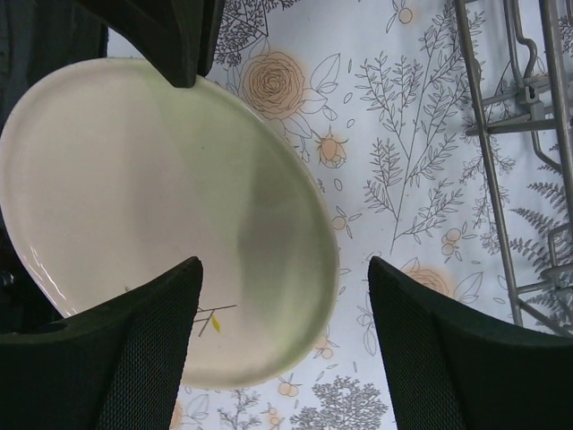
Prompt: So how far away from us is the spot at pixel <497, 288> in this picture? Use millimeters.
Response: 240 millimeters

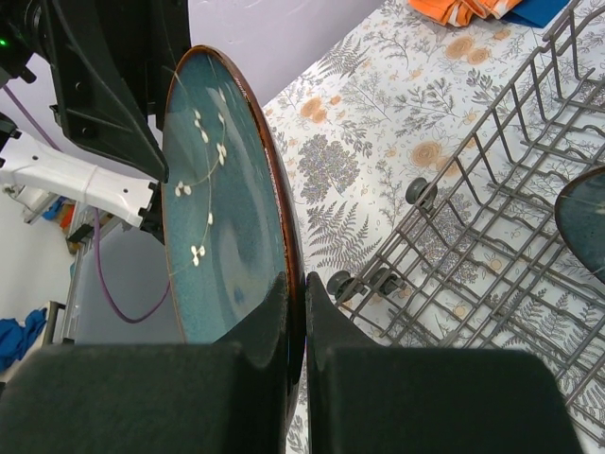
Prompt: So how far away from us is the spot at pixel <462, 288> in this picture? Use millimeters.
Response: 381 millimeters

